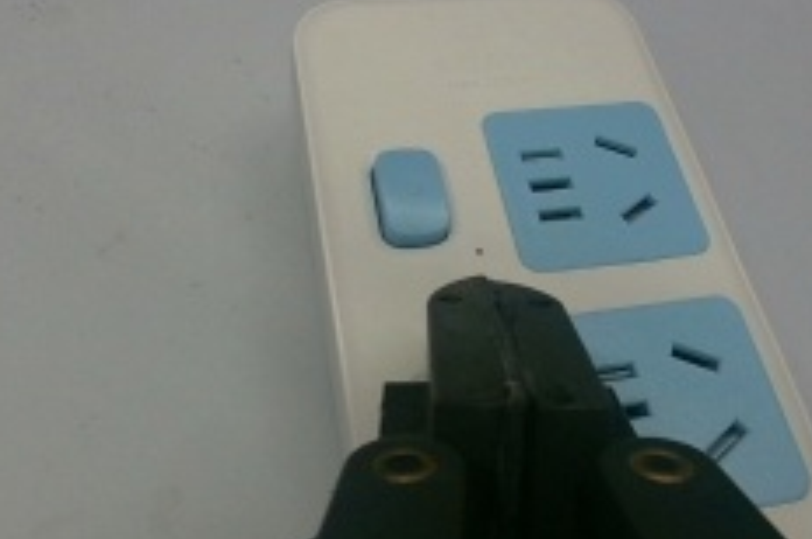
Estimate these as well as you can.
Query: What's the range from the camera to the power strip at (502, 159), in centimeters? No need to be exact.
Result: Roughly 13 centimeters.
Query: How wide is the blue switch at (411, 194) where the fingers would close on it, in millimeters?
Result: Close to 12 millimeters.
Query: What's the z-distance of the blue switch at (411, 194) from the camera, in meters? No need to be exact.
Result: The blue switch at (411, 194) sits about 0.13 meters away.
